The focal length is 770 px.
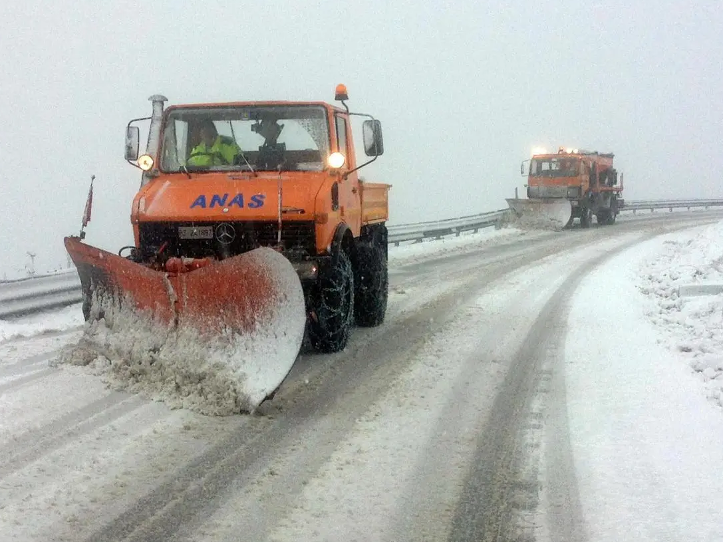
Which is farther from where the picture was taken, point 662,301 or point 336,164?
point 662,301

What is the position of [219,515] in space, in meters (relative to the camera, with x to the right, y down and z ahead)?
(-0.63, 1.08, 3.39)

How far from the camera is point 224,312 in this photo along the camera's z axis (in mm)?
5137

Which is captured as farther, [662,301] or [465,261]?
[465,261]

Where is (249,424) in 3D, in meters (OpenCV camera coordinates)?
(-0.69, 0.94, 4.71)

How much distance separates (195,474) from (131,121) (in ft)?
12.5

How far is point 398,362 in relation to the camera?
6.45 m

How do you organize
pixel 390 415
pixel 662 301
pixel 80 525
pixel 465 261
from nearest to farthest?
pixel 80 525
pixel 390 415
pixel 662 301
pixel 465 261

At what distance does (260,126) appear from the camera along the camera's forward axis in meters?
6.74

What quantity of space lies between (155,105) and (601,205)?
22.6 meters

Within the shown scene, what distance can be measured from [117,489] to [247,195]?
2938 mm

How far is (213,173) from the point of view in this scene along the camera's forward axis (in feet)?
21.4

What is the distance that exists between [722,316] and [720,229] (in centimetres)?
739

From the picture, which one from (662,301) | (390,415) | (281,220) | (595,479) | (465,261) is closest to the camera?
(595,479)

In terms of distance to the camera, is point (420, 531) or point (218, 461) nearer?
point (420, 531)

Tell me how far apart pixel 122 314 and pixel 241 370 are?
1339 millimetres

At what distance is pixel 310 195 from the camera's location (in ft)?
19.9

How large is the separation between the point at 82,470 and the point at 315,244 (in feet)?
8.93

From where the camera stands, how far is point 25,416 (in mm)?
4741

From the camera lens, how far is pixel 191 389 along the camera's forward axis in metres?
5.08

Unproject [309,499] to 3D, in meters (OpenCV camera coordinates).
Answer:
(-0.24, 1.06, 3.55)

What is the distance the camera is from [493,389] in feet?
18.4

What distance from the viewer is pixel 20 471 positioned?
383cm
